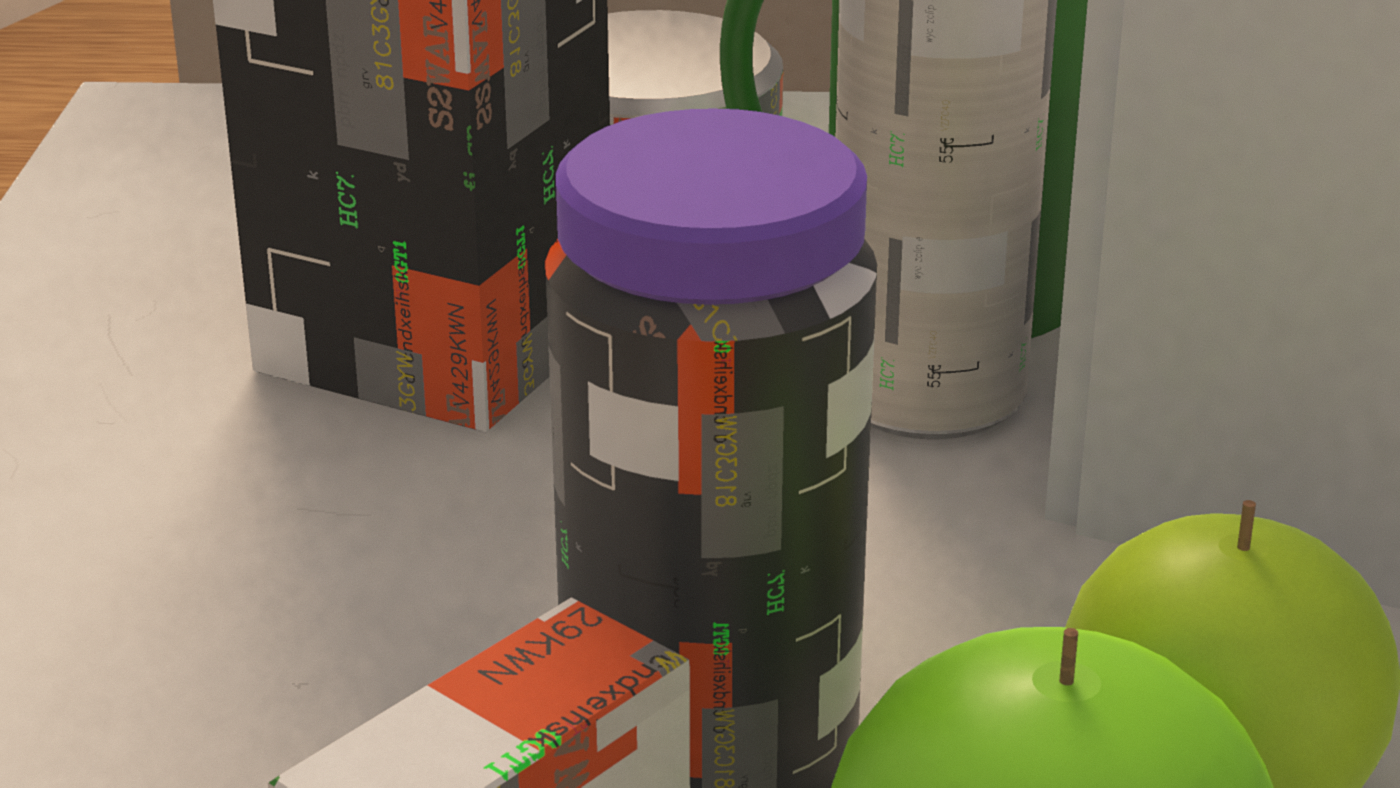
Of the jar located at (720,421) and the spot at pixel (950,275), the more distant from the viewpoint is the spot at pixel (950,275).
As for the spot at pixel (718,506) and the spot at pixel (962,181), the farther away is the spot at pixel (962,181).
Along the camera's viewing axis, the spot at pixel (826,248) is 42.4 cm out.
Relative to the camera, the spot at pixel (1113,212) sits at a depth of 53.9 cm.
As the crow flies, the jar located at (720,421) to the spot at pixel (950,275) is 17.8 cm.
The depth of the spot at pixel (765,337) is 42.2 cm.
